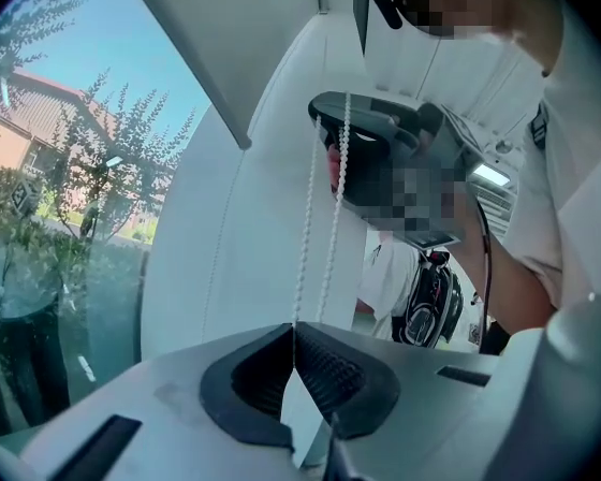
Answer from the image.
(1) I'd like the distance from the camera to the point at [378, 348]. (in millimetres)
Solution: 64 millimetres.
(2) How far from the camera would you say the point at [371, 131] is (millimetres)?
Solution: 116 millimetres.
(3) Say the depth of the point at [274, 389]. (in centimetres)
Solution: 7.2 centimetres.
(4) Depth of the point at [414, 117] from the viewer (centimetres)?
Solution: 10.6 centimetres.
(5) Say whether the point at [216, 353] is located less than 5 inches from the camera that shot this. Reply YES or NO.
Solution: YES.
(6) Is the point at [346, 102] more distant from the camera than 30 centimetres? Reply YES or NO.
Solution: NO.
